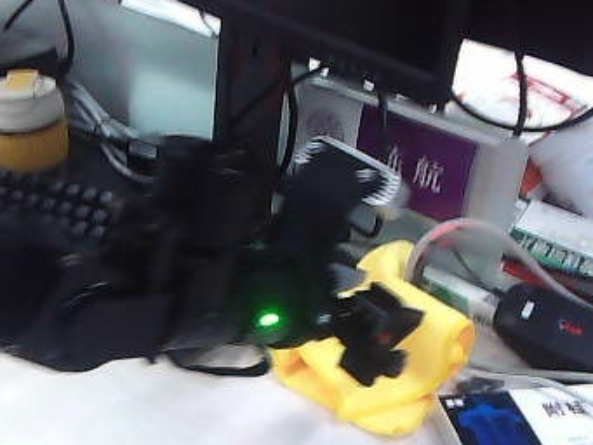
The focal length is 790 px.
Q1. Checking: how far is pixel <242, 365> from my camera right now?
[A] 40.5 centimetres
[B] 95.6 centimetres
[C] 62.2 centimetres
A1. [C]

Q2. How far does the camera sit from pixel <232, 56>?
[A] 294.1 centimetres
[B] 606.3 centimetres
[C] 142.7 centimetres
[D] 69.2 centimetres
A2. [D]

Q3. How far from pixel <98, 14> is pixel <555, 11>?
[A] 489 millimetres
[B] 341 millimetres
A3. [A]

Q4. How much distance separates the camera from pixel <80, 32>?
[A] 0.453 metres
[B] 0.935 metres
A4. [B]

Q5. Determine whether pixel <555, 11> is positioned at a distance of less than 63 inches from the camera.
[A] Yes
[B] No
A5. [A]

